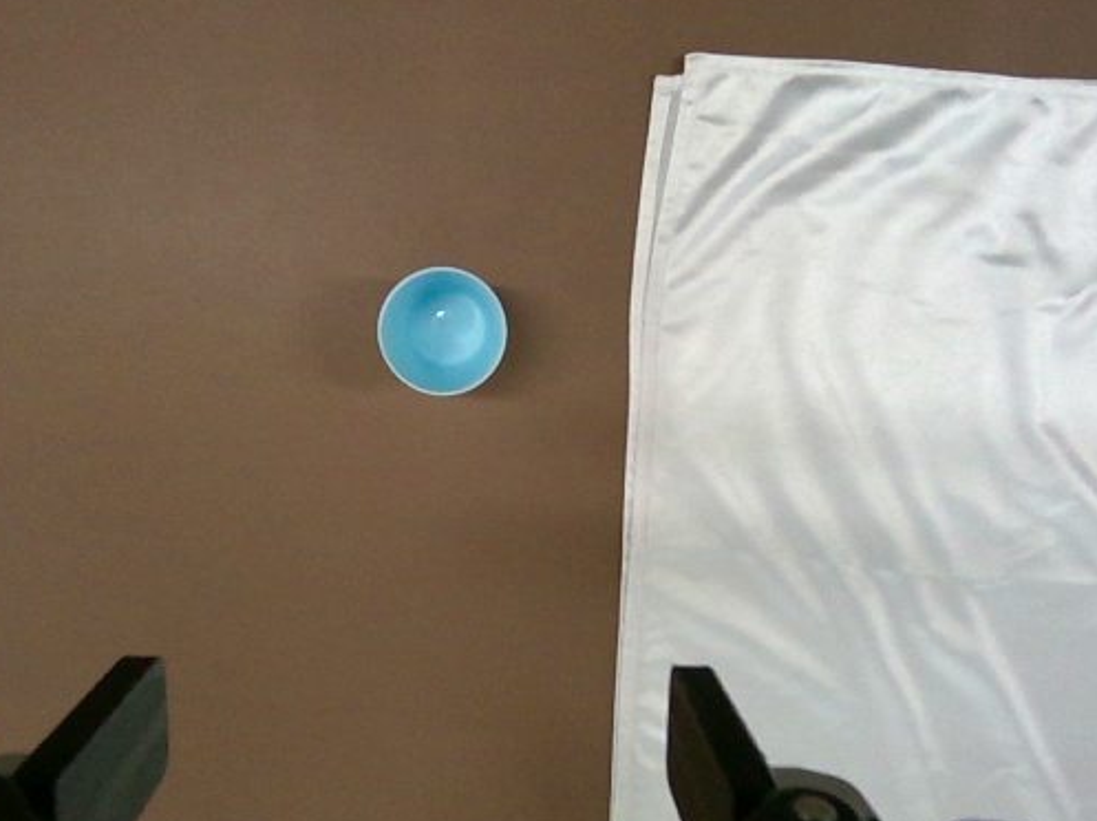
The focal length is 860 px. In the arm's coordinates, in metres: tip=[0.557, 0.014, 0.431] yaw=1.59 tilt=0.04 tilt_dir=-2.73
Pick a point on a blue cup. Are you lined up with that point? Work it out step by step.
Blue cup: at (444, 334)
Spot straight below the gripper: (468, 437)
Offset right in the picture ≈ -0.015 m
Offset up in the picture ≈ 0.072 m
Picture right, in the arm's axes = (cos(yaw), sin(yaw)) = (cos(1.59), sin(1.59)) = (-0.019, 1.000)
Picture up, in the arm's axes = (-sin(yaw), cos(yaw)) = (-1.000, -0.019)
Move = offset right · picture right + offset up · picture up = -0.015 · (-0.019, 1.000) + 0.072 · (-1.000, -0.019) = (-0.072, -0.016) m
New position = tip + move = (0.557, 0.014) + (-0.072, -0.016) = (0.485, -0.002) m
Length of the move = √((-0.072)² + (-0.016)²) = 0.074 m
Lined up (within 0.02 m)? 0.074 ≥ 0.02, so no
